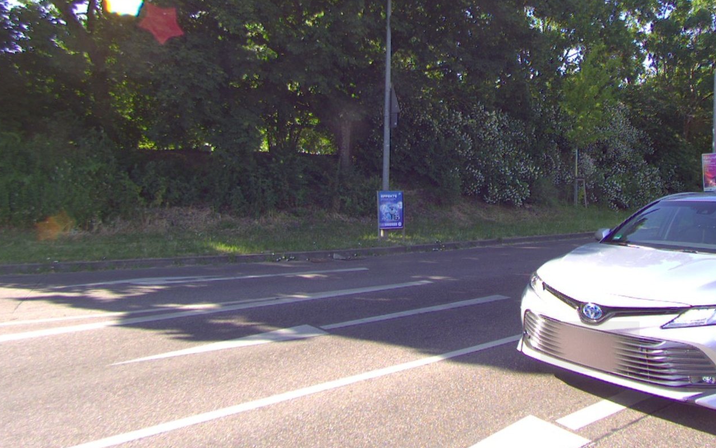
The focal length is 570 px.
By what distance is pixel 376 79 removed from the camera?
49.1 feet

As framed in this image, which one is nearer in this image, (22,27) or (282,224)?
(22,27)

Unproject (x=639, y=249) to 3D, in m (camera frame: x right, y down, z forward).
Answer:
(2.30, 0.20, 4.49)

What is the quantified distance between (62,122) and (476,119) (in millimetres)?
13612

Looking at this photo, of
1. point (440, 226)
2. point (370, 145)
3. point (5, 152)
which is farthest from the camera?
point (370, 145)

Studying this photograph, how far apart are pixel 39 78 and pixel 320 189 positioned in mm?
8147

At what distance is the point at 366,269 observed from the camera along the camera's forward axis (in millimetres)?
10090

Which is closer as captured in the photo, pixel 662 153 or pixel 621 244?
pixel 621 244

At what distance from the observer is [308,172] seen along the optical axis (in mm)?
17866

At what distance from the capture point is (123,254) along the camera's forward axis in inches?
414

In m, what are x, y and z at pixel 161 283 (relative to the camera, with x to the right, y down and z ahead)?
(-2.87, 0.83, 8.64)

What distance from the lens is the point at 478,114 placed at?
22.4m

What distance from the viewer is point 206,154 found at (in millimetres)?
15347

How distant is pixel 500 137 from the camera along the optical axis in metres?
20.9

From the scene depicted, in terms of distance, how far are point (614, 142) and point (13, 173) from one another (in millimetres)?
23072

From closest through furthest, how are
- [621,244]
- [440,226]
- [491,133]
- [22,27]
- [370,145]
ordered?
[621,244] < [22,27] < [440,226] < [370,145] < [491,133]

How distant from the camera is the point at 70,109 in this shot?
15.0 meters

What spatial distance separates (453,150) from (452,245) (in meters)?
6.87

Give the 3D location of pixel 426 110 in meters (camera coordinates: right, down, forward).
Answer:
(2.47, -3.89, 19.81)

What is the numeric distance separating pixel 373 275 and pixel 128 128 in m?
11.4

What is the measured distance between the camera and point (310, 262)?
10921mm

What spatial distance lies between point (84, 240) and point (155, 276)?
3.49 meters

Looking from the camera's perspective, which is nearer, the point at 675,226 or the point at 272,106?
the point at 675,226
